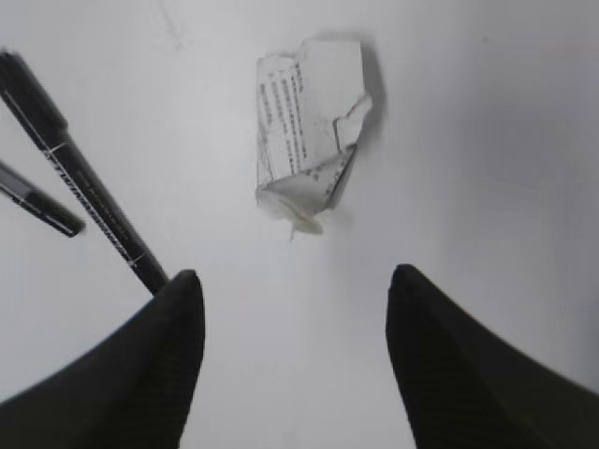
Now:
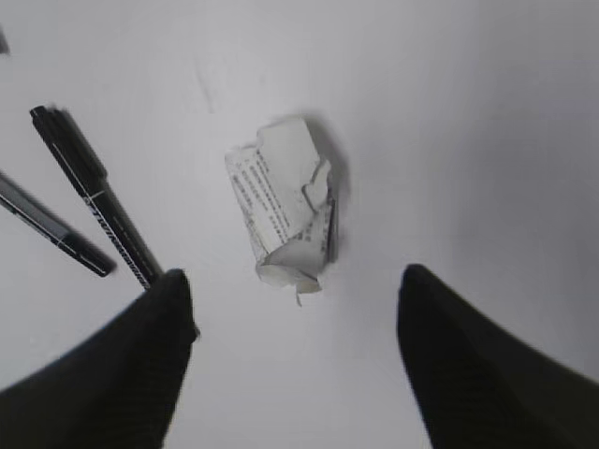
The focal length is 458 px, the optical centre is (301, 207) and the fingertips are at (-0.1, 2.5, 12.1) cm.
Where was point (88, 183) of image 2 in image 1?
[47, 135]
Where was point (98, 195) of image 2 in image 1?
[59, 147]
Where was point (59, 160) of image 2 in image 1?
[13, 110]
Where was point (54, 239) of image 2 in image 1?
[16, 199]
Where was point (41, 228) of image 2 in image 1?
[3, 188]
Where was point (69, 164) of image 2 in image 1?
[25, 114]
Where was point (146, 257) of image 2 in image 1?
[115, 215]
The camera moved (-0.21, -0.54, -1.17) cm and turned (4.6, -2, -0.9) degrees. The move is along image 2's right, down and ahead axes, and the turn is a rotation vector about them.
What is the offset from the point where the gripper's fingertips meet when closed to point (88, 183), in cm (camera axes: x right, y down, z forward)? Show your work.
Match in image 1: (47, 135)
Lens distortion: small
Without the rotation = (47, 135) rotated by (-4.6, 2, 0.9) degrees = (71, 170)
Shift in x = 71 - 88 = -17 px
Pixels from centre = 71 - 301 = -230 px
Depth = (focal length · move right - pixels from centre · move ahead) / shift = (458 · (-0.21) - (-230) · (-1.17)) / (-17) = (-96.18 - 269.1) / (-17) = -365.28 / (-17) = 21.5 cm
Right of the camera = (x - centre x) · depth / focal length = (88 - 301) · 21.5 / 458 = -10.0 cm
Down from the camera = (y - centre y) · depth / focal length = (183 - 207) · 21.5 / 458 = -1.1 cm
From the fingertips = (right, down, depth) - fingertips = (-10.0, -1.1, 21.5) - (-0.1, 2.5, 12.1) = (-9.9, -3.6, 9.4) cm
Between the fingers? no
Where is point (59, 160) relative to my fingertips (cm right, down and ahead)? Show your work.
Match in image 1: (13, 110)
Lens distortion: small
Without the rotation = (13, 110) rotated by (-4.6, 2, 0.9) degrees = (40, 145)
Shift in x = 40 - 59 = -19 px
Pixels from centre = 40 - 301 = -261 px
Depth = (focal length · move right - pixels from centre · move ahead) / shift = (458 · (-0.21) - (-261) · (-1.17)) / (-19) = (-96.18 - 305.37) / (-19) = -401.55 / (-19) = 21.1 cm
Right of the camera ≈ -11.0 cm
Down from the camera ≈ -2.2 cm
From the fingertips = (right, down, depth) - fingertips = (-11.0, -2.2, 21.1) - (-0.1, 2.5, 12.1) = (-10.9, -4.7, 9.0) cm
Between the fingers? no
